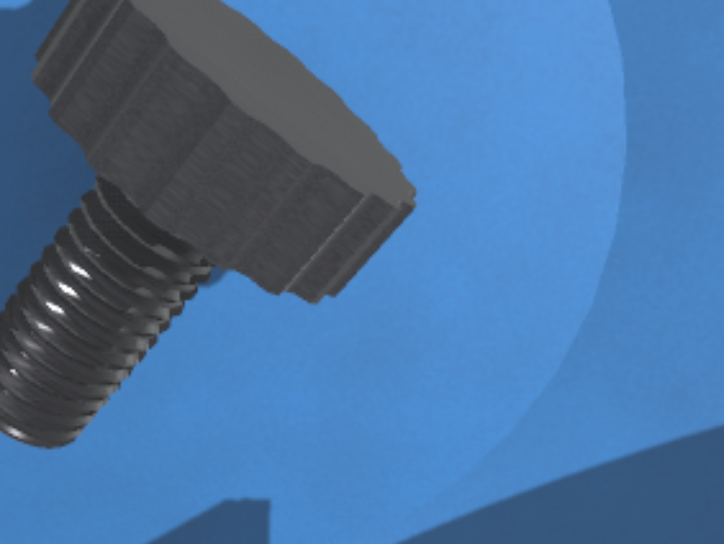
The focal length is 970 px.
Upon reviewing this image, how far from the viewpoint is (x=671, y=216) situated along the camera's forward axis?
0.405ft

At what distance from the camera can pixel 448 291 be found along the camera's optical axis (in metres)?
0.128

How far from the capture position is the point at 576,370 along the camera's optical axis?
13.3 centimetres

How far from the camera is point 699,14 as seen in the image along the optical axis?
11.3 cm

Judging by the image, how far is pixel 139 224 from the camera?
0.095 m

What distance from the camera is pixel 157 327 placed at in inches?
4.08

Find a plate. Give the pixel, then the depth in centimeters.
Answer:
[281, 468], 13.8 centimeters

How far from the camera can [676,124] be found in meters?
0.119

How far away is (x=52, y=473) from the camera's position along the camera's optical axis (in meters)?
0.136

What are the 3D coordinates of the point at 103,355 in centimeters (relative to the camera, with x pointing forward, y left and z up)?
(10.2, 2.8, -0.9)

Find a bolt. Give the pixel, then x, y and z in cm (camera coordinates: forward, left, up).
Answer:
(196, 168), at (8.0, 1.4, 0.9)

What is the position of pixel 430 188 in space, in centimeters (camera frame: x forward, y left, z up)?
(12.2, -0.8, 1.0)
